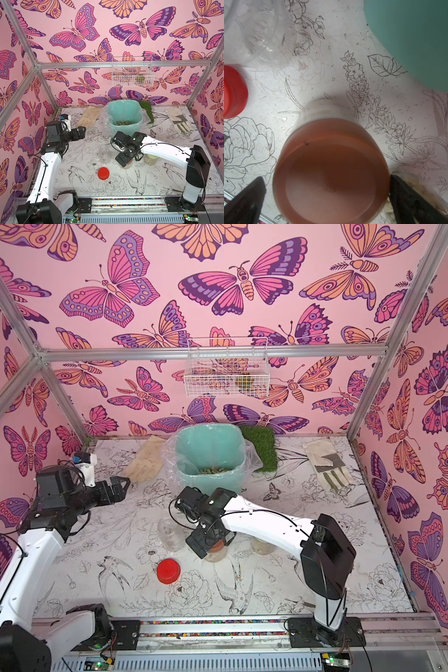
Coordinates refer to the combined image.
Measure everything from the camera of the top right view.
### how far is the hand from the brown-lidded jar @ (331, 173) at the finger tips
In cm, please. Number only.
1.7

